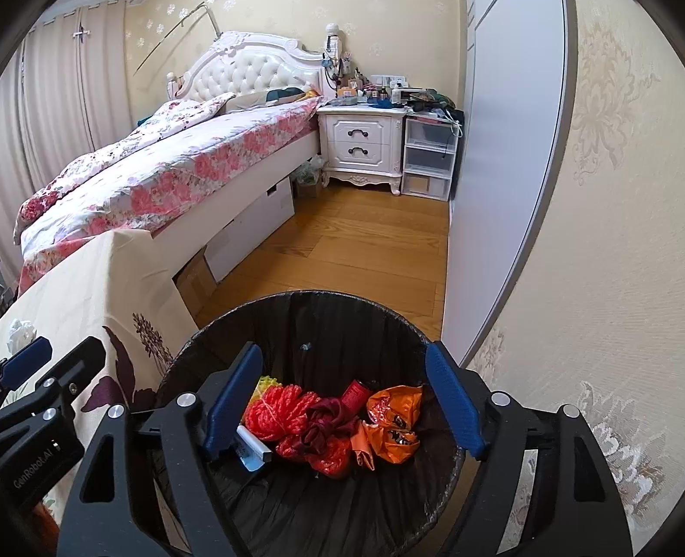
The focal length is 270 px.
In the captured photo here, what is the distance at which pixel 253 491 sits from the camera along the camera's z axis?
0.167 m

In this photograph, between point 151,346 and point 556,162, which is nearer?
point 556,162

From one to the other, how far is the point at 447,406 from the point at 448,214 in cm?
155.7

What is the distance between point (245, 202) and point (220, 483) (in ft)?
3.609

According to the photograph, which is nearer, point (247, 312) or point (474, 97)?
point (247, 312)

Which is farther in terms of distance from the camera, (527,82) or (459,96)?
(459,96)

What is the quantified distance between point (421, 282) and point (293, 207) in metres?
0.847

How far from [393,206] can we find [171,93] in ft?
8.459

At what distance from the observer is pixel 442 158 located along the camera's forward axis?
4.661 ft

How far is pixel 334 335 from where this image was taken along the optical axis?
26.5cm

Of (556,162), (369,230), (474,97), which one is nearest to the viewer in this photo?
(556,162)

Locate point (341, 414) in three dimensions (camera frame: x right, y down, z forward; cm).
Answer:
(-0.1, 12.8, 23.0)

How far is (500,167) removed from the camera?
42.8cm

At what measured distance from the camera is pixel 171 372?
0.713ft

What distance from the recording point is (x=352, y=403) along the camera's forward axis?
0.240 meters

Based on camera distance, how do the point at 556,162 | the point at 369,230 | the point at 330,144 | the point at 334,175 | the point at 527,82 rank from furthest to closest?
the point at 334,175
the point at 330,144
the point at 369,230
the point at 527,82
the point at 556,162

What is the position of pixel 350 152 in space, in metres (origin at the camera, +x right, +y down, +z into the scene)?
(0.046, -0.783, 1.537)

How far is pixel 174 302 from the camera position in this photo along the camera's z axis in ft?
1.417

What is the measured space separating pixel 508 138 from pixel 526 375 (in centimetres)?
41.3

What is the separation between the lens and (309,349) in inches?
10.85

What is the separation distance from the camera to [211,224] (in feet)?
3.027

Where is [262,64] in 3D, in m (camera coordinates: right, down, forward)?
(-0.636, -1.675, 1.529)

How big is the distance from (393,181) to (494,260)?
1.317m
